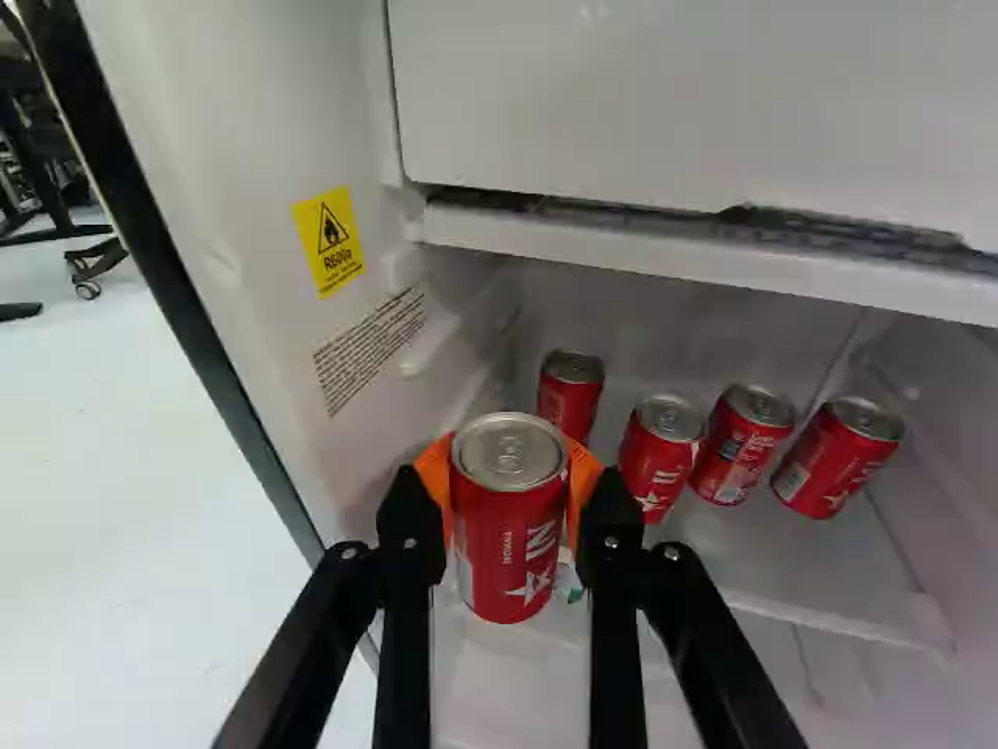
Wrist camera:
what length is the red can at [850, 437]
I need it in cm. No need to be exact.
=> 11 cm
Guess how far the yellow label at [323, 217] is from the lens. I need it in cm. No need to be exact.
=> 13 cm
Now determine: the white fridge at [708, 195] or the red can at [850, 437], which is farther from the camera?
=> the red can
